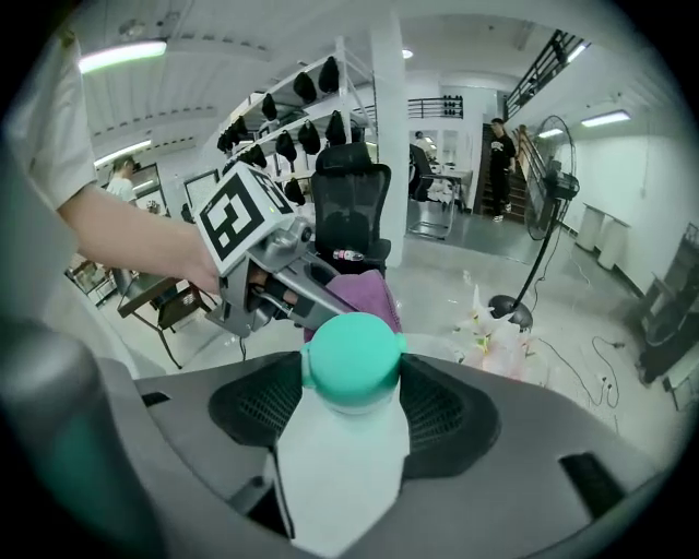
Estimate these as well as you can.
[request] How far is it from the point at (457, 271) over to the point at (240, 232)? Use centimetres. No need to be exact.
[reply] 196
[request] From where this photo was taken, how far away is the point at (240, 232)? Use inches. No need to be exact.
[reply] 4
